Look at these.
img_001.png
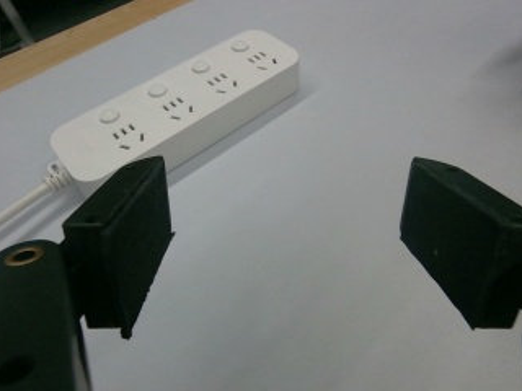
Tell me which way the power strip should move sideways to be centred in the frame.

right

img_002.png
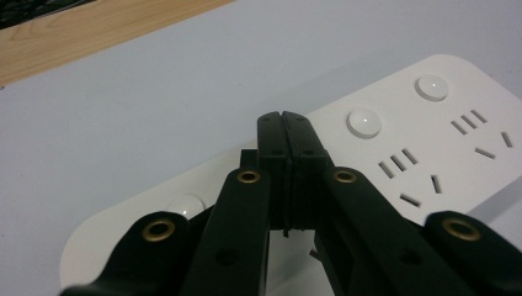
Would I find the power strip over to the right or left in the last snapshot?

right

